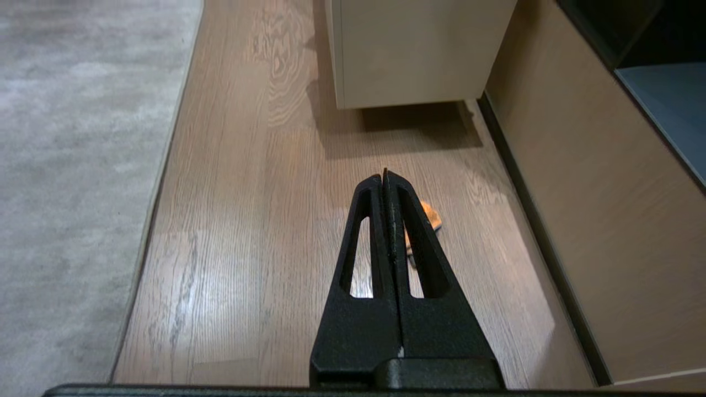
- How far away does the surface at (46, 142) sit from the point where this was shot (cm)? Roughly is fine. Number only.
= 98
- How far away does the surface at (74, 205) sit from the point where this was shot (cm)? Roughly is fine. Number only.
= 87
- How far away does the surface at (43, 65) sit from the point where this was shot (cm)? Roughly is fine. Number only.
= 117
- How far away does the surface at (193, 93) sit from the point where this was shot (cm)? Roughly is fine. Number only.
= 110
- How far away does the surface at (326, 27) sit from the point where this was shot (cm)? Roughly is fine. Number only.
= 128
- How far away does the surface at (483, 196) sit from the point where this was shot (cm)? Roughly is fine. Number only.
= 90
